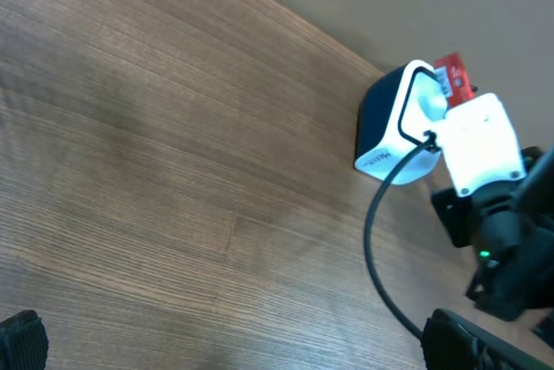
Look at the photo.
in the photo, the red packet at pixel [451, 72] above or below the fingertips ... Above
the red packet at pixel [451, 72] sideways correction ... Right 23.4 cm
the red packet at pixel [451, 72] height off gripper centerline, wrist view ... Up 1.2 cm
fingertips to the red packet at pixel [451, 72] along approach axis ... 36.1 cm
